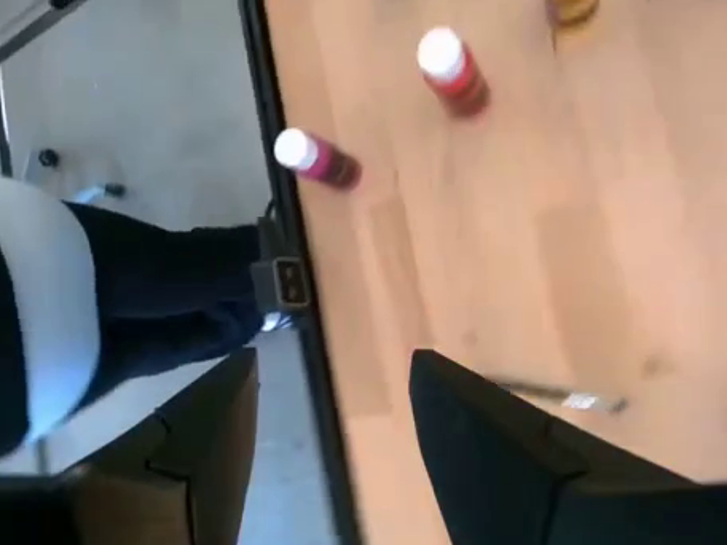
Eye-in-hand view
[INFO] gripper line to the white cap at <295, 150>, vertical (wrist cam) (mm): up 13
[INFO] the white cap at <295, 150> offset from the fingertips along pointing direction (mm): 294
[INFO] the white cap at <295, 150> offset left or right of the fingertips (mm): left 8
